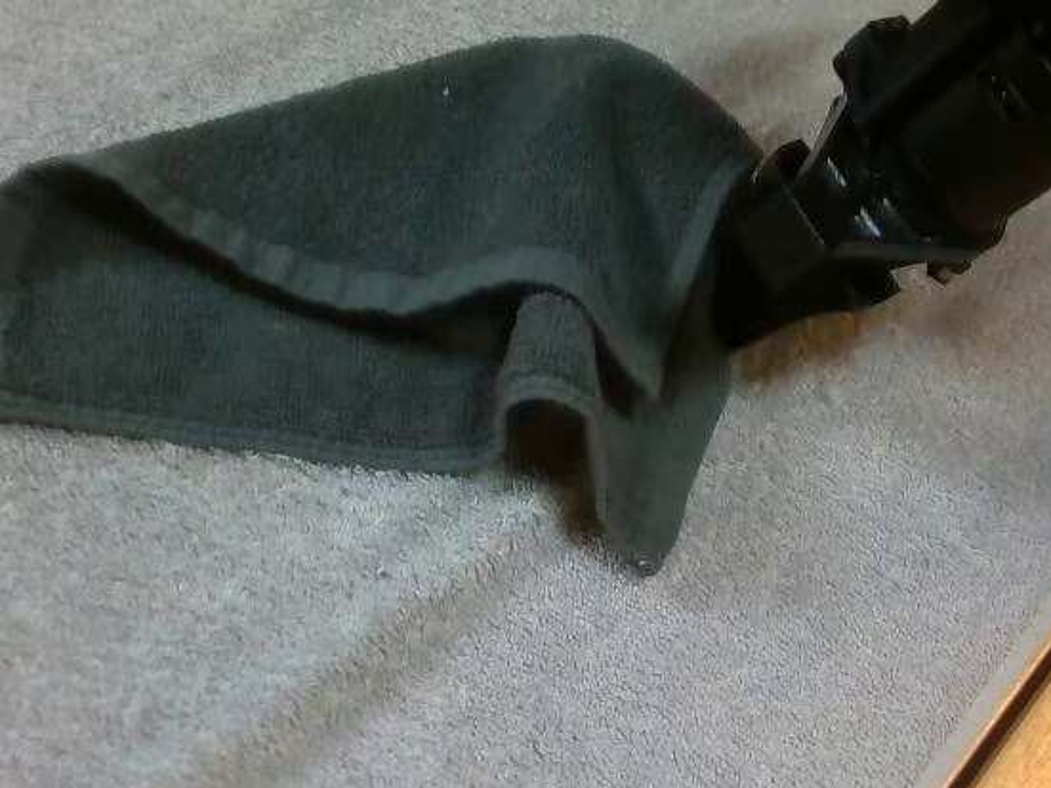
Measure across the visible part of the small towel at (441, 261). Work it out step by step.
True size ≈ 19.6 cm
Edge pixels: (31, 165), (709, 324)
Apparent size = √((709 − 31)² + (324 − 165)²) = 696 px
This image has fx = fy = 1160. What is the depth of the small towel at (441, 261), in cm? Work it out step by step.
Distance = focal length × true size / apparent size = 1160 × 19.6 / 696 = 32.7 cm
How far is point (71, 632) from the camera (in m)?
0.288
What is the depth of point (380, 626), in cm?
31.1
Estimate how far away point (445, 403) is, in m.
0.341
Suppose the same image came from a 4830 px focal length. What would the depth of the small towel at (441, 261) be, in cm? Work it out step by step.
Distance = focal length × true size / apparent size = 4830 × 19.6 / 696 = 136.0 cm
